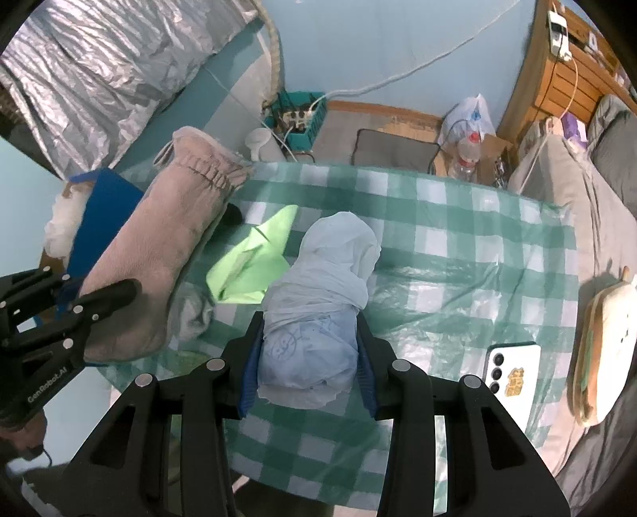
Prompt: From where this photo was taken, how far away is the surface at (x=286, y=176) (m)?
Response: It's about 0.287 m away.

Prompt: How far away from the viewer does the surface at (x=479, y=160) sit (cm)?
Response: It's 73.9 cm away.

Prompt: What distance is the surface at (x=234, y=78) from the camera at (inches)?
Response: That's 32.1 in.

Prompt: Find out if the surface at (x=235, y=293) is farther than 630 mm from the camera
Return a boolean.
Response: False

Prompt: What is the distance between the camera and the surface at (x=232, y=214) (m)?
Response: About 0.289 m from the camera.

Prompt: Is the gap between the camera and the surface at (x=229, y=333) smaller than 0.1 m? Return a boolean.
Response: False

